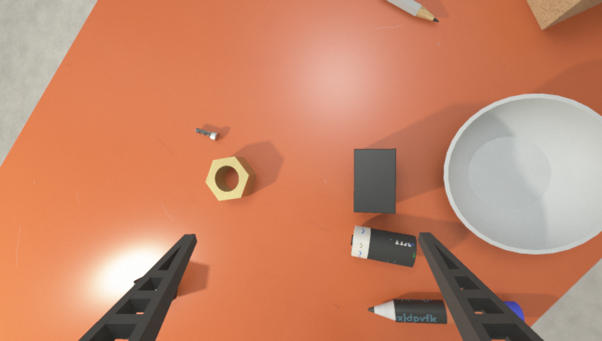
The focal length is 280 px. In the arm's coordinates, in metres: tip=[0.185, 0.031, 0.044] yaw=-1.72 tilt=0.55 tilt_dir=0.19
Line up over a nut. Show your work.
Nut: pixel (220, 181)
Where the gripper would land: (334, 202)
Offset right in the image ≈ -0.109 m
Offset up in the image ≈ 0.020 m
Image right, in the arm's axes = (cos(yaw), sin(yaw)) = (cos(-1.72), sin(-1.72)) = (-0.149, -0.989)
Image up, in the arm's axes = (-sin(yaw), cos(yaw)) = (0.989, -0.149)
Move = offset right × image right + offset up × image up = -0.109 × (-0.149, -0.989) + 0.020 × (0.989, -0.149) = (0.036, 0.105) m
Goal = tip + move = (0.185, 0.031) + (0.036, 0.105) = (0.221, 0.136) m
Distance to move = √(0.036² + 0.105²) = 0.111 m
Lined up before moving (within 0.02 m)? 0.111 ≥ 0.02, so no
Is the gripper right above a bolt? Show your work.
Bolt: pixel (212, 135)
Where the gripper would land: (334, 202)
Offset right in the image ≈ -0.117 m
Offset up in the image ≈ 0.065 m
Image right, in the arm's axes = (cos(yaw), sin(yaw)) = (cos(-1.72), sin(-1.72)) = (-0.149, -0.989)
Image up, in the arm's axes = (-sin(yaw), cos(yaw)) = (0.989, -0.149)
Move = offset right × image right + offset up × image up = -0.117 × (-0.149, -0.989) + 0.065 × (0.989, -0.149) = (0.082, 0.106) m
Goal = tip + move = (0.185, 0.031) + (0.082, 0.106) = (0.267, 0.137) m
Distance to move = √(0.082² + 0.106²) = 0.134 m
Lined up (within 0.02 m)? 0.134 ≥ 0.02, so no
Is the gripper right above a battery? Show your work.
Battery: pixel (384, 246)
Where the gripper would land: (334, 202)
Offset right in the image ≈ 0.043 m
Offset up in the image ≈ -0.031 m
Image right, in the arm's axes = (cos(yaw), sin(yaw)) = (cos(-1.72), sin(-1.72)) = (-0.149, -0.989)
Image up, in the arm's axes = (-sin(yaw), cos(yaw)) = (0.989, -0.149)
Move = offset right × image right + offset up × image up = 0.043 × (-0.149, -0.989) + (-0.031) × (0.989, -0.149) = (-0.037, -0.038) m
Goal = tip + move = (0.185, 0.031) + (-0.037, -0.038) = (0.148, -0.007) m
Distance to move = √((-0.037)² + (-0.038)²) = 0.053 m
Lined up (within 0.02 m)? 0.053 ≥ 0.02, so no
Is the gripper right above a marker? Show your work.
Marker: pixel (424, 311)
Where the gripper would land: (334, 202)
Offset right in the image ≈ 0.074 m
Offset up in the image ≈ -0.085 m
Image right, in the arm's axes = (cos(yaw), sin(yaw)) = (cos(-1.72), sin(-1.72)) = (-0.149, -0.989)
Image up, in the arm's axes = (-sin(yaw), cos(yaw)) = (0.989, -0.149)
Move = offset right × image right + offset up × image up = 0.074 × (-0.149, -0.989) + (-0.085) × (0.989, -0.149) = (-0.095, -0.061) m
Goal = tip + move = (0.185, 0.031) + (-0.095, -0.061) = (0.090, -0.030) m
Distance to move = √((-0.095)² + (-0.061)²) = 0.113 m
Lined up (within 0.02 m)? 0.113 ≥ 0.02, so no
